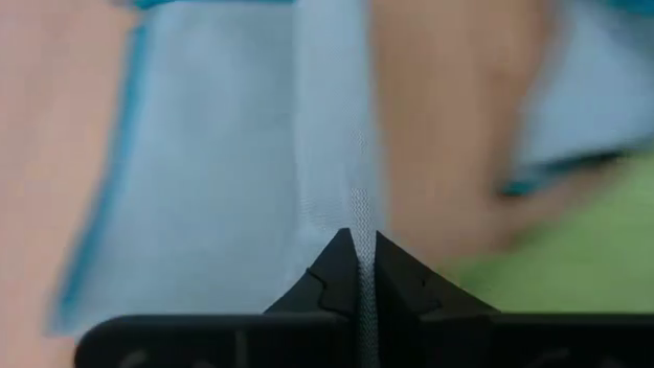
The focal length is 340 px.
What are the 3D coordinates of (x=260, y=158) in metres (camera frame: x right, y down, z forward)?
(-0.033, -0.013, 0.166)

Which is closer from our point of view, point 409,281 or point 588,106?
point 409,281

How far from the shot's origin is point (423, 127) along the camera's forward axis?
16.6cm

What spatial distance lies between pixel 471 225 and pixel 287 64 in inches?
4.83

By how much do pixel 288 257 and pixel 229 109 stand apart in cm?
8.3

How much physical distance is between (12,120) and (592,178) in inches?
11.51

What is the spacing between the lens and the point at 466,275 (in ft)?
0.463

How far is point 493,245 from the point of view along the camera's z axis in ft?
0.483

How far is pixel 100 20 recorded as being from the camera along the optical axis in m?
0.199

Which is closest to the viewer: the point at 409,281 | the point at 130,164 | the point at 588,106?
the point at 409,281

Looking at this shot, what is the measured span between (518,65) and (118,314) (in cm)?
22.6

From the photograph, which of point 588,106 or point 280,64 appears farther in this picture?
point 280,64

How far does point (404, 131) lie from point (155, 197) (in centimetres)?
12.5

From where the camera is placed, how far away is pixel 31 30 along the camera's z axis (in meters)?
0.200

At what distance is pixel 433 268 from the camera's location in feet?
0.479

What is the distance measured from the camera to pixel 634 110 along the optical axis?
145 mm

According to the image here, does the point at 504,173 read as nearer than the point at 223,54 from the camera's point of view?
Yes

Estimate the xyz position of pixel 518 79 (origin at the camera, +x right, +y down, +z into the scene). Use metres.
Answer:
(0.097, -0.053, 0.171)

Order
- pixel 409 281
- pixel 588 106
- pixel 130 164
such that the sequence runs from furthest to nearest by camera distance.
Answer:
1. pixel 130 164
2. pixel 588 106
3. pixel 409 281

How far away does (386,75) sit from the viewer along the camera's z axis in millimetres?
176

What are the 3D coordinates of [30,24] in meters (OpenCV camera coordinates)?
(-0.176, -0.095, 0.201)

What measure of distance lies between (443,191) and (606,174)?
7.2cm

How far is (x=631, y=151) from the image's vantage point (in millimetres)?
142
